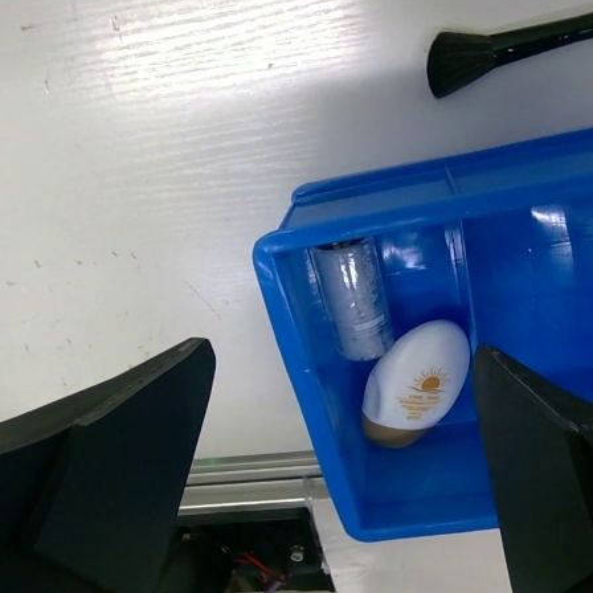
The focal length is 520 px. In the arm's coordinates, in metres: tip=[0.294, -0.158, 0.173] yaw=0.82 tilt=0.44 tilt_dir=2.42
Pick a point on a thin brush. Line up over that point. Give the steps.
Thin brush: pixel (461, 58)
Where the gripper would land: (355, 202)
Gap right in the picture ≈ 0.051 m
Gap up in the picture ≈ 0.075 m
Picture right, in the arm's axes = (cos(yaw), sin(yaw)) = (cos(0.82), sin(0.82)) = (0.682, 0.731)
Picture up, in the arm's axes = (-sin(yaw), cos(yaw)) = (-0.731, 0.682)
Move = gap right · picture right + gap up · picture up = 0.051 · (0.682, 0.731) + 0.075 · (-0.731, 0.682) = (-0.020, 0.088) m
New position = tip + move = (0.294, -0.158) + (-0.020, 0.088) = (0.274, -0.070) m
Distance to move = √((-0.020)² + 0.088²) = 0.090 m
Lined up before the move (within 0.02 m)? 0.090 ≥ 0.02, so no
